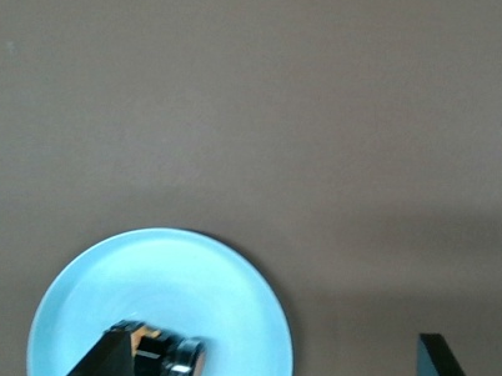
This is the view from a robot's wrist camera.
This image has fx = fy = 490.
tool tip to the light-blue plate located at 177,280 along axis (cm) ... 18.6
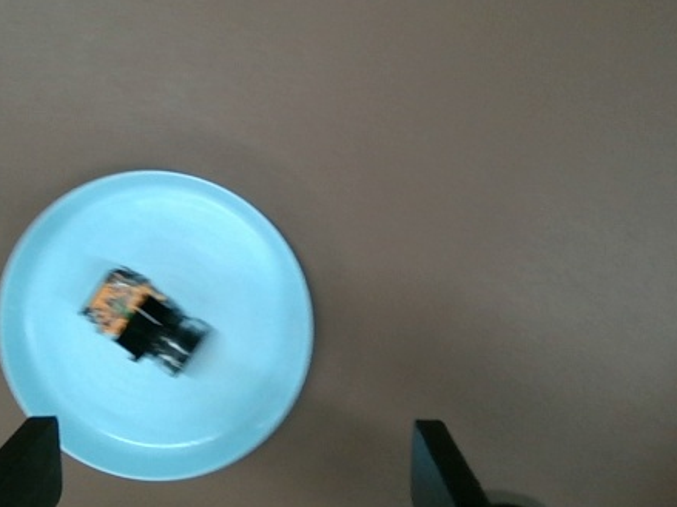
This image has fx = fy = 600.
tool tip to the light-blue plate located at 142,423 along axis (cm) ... 20.3
